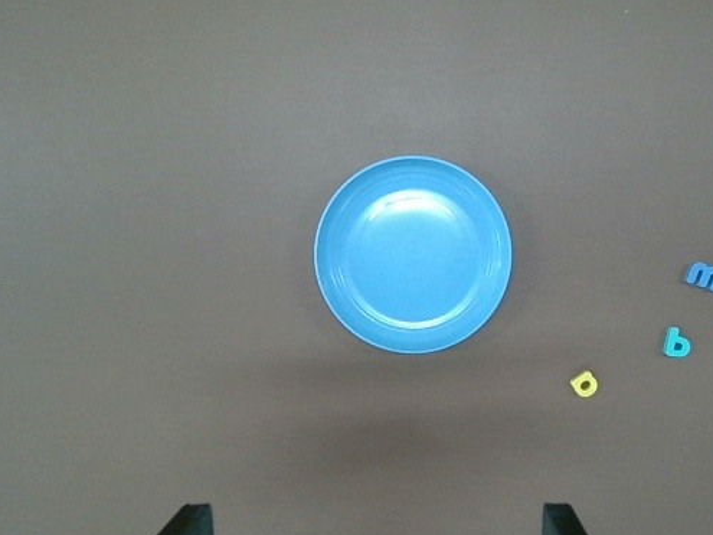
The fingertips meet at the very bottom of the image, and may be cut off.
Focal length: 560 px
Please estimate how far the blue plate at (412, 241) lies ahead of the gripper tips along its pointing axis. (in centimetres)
41.8 cm
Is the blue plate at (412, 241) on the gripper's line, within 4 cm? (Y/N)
N
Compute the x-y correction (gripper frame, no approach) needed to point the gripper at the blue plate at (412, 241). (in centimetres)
right: 0.7 cm, up: 9.1 cm
